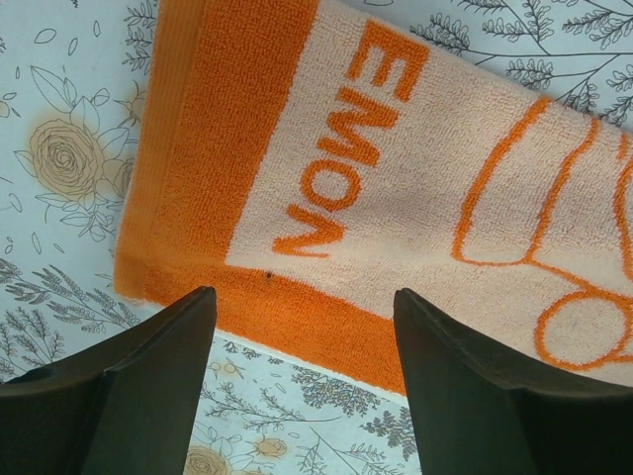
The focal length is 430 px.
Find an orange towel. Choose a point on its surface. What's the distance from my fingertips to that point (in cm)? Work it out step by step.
Where the fingertips would meet: at (304, 297), depth ≈ 14.9 cm
Orange towel: at (357, 172), depth ≈ 19.1 cm
Ahead = object depth − fingertip depth = 19.1 − 14.9 = 4.2 cm
Right of the fingertips ≈ 2.3 cm
Down from the fingertips ≈ -5.0 cm
Total distance = √(ahead² + right² + down²) = √(4.2² + 2.3² + (-5.0)²) = 6.9 cm
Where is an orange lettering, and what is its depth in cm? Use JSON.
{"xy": [401, 48], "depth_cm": 16.7}
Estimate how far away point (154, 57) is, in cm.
17.8
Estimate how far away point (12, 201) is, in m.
0.23
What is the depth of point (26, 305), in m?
0.26
